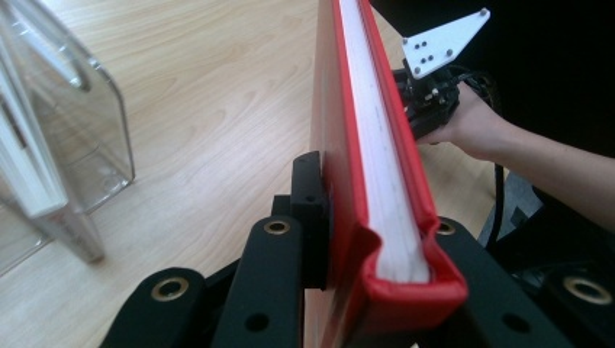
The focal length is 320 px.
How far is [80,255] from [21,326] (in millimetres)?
64

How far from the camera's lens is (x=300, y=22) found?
484 millimetres

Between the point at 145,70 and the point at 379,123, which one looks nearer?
the point at 379,123

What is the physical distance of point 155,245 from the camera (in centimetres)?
28.4

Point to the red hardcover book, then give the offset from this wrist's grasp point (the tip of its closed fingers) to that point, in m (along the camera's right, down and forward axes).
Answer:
(377,181), offset (0.005, 0.000, -0.045)

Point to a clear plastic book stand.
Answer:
(65, 138)

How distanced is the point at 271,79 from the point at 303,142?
0.099m

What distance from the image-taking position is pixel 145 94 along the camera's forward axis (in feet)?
1.115

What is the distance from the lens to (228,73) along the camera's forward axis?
0.394 meters

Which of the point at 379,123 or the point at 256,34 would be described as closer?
the point at 379,123

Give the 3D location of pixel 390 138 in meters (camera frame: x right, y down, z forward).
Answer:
(0.020, -0.008, 0.075)

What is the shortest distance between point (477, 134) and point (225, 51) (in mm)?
325

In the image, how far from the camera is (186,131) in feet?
1.117

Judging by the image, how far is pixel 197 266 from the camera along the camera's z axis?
29.1 cm

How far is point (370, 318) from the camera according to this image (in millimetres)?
58

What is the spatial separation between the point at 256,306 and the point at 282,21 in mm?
486

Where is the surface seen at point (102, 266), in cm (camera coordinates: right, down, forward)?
(-17.2, 7.7, 26.3)

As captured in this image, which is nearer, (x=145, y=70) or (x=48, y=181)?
(x=48, y=181)

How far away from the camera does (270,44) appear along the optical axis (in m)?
0.441
